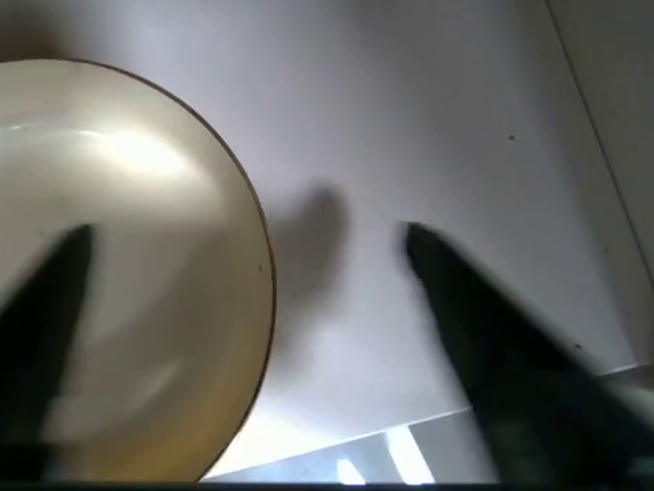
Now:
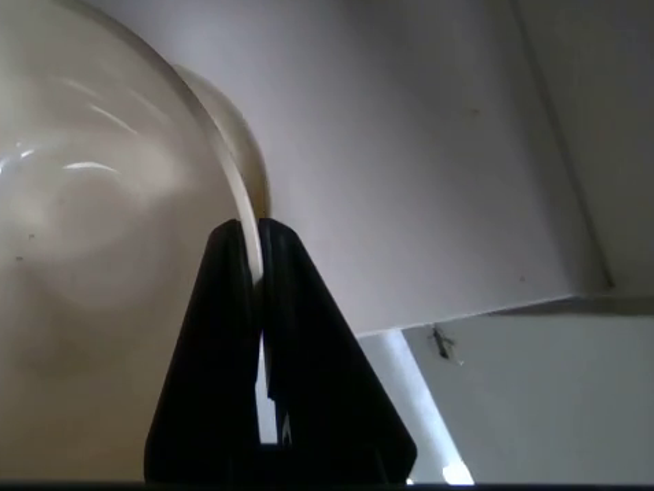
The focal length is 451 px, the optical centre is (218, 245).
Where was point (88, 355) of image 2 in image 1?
out of view
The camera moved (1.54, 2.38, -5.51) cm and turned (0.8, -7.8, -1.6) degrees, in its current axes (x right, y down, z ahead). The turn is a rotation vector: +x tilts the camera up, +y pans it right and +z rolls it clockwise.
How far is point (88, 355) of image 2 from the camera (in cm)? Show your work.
Match in image 1: out of view, so can't triangulate
Depth ≈ 17.5 cm
